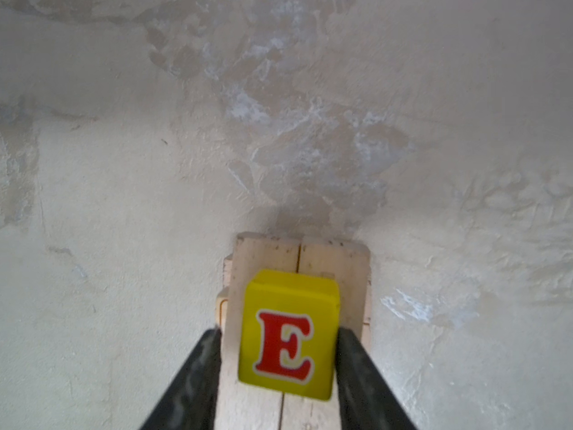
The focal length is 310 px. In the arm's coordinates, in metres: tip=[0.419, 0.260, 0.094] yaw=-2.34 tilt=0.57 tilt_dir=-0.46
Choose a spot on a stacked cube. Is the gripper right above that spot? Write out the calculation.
Stacked cube: pixel (288, 335)
Where the gripper would land: (275, 352)
Gap right in the picture ~ 0.004 m
Gap up in the picture ~ 0.006 m
Picture right, in the arm's axes = (cos(yaw), sin(yaw)) = (cos(-2.34), sin(-2.34)) = (-0.696, -0.718)
Picture up, in the arm's axes = (-sin(yaw), cos(yaw)) = (0.718, -0.696)
Move = gap right * picture right + gap up * picture up = 0.004 * (-0.696, -0.718) + 0.006 * (0.718, -0.696) = (0.002, -0.007) m
Goal = tip + move = (0.419, 0.260) + (0.002, -0.007) = (0.421, 0.253) m
Length of the move = sqrt(0.002**2 + (-0.007)**2) = 0.007 m
Lined up (within 0.02 m)? 0.007 < 0.02, so yes
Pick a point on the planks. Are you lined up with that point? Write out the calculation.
Planks: pixel (257, 258)
Where the gripper would land: (275, 352)
Gap right in the picture ~ -0.010 m
Gap up in the picture ~ 0.023 m
Picture right, in the arm's axes = (cos(yaw), sin(yaw)) = (cos(-2.34), sin(-2.34)) = (-0.696, -0.718)
Picture up, in the arm's axes = (-sin(yaw), cos(yaw)) = (0.718, -0.696)
Move = gap right * picture right + gap up * picture up = -0.010 * (-0.696, -0.718) + 0.023 * (0.718, -0.696) = (0.023, -0.009) m
Goal = tip + move = (0.419, 0.260) + (0.023, -0.009) = (0.442, 0.251) m
Length of the move = sqrt(0.023**2 + (-0.009)**2) = 0.025 m
Lined up (within 0.02 m)? 0.025 >= 0.02, so no
